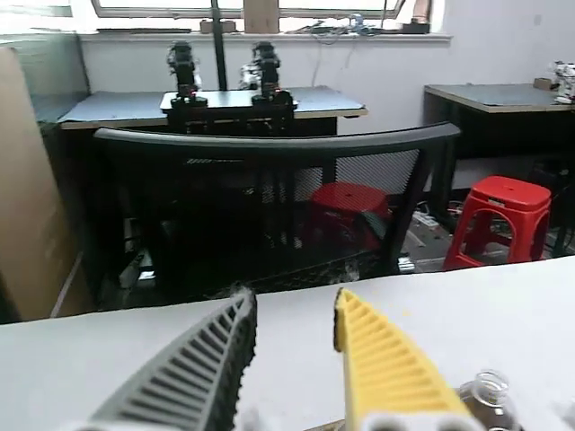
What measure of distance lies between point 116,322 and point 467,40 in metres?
2.147

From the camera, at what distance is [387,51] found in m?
2.001

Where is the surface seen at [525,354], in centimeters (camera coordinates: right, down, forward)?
(22.5, 13.0, 38.6)

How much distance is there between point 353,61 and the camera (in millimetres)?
2004

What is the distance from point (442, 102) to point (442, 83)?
0.102 metres

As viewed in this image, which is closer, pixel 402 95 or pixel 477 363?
pixel 477 363

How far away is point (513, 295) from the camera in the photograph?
0.456 metres

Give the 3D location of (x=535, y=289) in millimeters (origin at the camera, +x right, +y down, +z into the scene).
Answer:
(279, 82, 462)

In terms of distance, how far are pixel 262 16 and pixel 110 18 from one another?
67.6 centimetres

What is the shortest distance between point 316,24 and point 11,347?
6.094 feet

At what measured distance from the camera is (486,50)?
2051 millimetres

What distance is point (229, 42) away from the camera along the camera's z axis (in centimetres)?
185.4

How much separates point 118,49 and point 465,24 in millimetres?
1642

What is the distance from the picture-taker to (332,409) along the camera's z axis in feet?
1.163

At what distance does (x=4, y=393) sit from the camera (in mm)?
389

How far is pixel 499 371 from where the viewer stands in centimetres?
37.2

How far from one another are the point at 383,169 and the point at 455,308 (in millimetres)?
262

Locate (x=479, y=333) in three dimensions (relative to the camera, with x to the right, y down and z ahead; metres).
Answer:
(0.193, 0.118, 0.412)

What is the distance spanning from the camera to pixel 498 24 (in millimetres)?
2005

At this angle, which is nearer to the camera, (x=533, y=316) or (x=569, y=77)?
(x=533, y=316)

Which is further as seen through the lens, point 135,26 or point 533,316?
point 135,26
